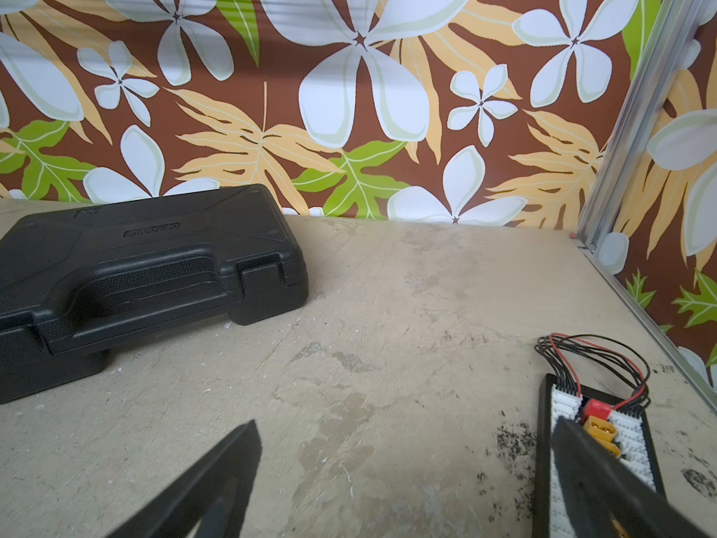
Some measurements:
Needed: the hand-frame displacement taking the fingertips to the small connector board seen at 635,443. (in cm) Roughly is fine. Answer in JSON. Count right and down and forward as positive.
Answer: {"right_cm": 15, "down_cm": 9, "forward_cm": 7}
